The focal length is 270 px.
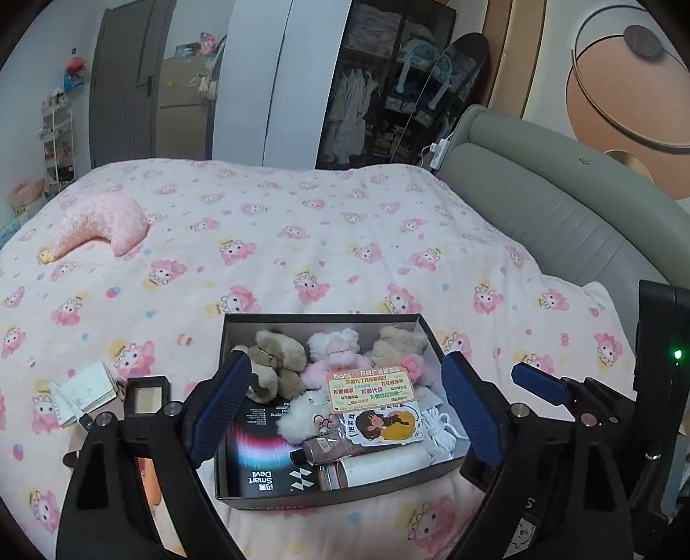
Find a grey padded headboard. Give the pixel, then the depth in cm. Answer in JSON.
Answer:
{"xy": [543, 206], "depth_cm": 73.3}

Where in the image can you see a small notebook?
(78, 392)

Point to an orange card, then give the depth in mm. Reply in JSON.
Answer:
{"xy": [372, 386], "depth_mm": 315}

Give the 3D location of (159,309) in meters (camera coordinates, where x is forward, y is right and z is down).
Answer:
(0.405, -0.337, 0.054)

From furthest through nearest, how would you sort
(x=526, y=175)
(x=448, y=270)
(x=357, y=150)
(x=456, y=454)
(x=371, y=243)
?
(x=357, y=150), (x=526, y=175), (x=371, y=243), (x=448, y=270), (x=456, y=454)

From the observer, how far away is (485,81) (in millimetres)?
1084

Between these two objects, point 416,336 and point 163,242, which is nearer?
point 416,336

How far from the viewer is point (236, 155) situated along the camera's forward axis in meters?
1.67

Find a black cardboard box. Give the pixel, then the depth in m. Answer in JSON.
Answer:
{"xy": [319, 319], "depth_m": 0.380}

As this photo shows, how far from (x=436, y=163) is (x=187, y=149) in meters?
1.71

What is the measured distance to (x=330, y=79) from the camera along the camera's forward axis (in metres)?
1.45

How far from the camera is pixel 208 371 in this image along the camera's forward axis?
1.157ft

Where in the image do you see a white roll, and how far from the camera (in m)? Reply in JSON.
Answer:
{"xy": [381, 465], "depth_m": 0.241}

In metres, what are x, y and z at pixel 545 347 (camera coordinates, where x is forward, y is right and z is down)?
(0.419, 0.401, 0.134)

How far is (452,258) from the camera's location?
1.994 feet

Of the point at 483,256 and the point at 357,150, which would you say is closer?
the point at 483,256

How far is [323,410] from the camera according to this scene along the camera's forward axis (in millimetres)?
292

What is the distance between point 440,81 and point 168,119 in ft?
6.70

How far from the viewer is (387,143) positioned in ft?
6.05

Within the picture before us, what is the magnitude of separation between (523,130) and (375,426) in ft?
4.07

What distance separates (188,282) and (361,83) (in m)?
1.81

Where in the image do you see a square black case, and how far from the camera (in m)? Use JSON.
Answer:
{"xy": [148, 397], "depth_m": 0.289}

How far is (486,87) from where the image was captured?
109.4cm
